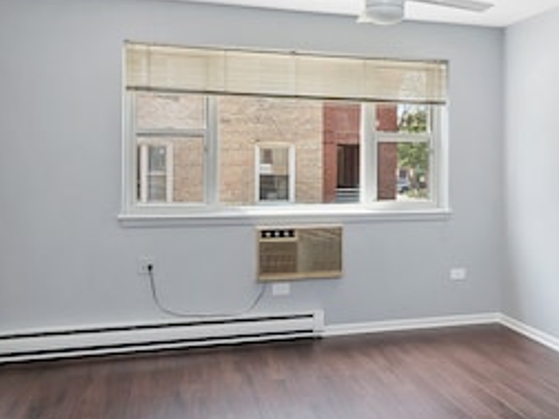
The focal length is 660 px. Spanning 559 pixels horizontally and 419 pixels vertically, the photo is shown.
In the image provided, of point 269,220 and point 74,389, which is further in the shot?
point 269,220

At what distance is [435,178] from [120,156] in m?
2.56

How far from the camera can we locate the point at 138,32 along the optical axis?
5073 mm

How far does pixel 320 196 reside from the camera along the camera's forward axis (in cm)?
555

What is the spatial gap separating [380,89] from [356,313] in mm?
1847

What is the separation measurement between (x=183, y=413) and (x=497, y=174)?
10.6 feet

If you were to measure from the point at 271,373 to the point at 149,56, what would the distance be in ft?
8.12

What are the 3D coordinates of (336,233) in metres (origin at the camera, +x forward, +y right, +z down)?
(5.36, 0.47, 0.19)

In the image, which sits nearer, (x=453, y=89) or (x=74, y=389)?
(x=74, y=389)

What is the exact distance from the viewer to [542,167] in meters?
4.98

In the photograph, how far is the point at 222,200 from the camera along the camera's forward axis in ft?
17.7

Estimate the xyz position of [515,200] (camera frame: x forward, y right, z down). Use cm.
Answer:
(541, 200, -7)

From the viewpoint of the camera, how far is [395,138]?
5.62 meters

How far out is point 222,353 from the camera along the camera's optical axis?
200 inches

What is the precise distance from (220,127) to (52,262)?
4.96ft

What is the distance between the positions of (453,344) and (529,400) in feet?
3.88

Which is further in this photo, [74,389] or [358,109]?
[358,109]

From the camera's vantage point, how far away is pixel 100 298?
16.9 feet

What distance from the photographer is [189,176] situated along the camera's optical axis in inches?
210

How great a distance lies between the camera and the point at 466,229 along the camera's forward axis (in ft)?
18.4

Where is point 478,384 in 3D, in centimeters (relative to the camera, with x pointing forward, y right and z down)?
(416, 126, 110)
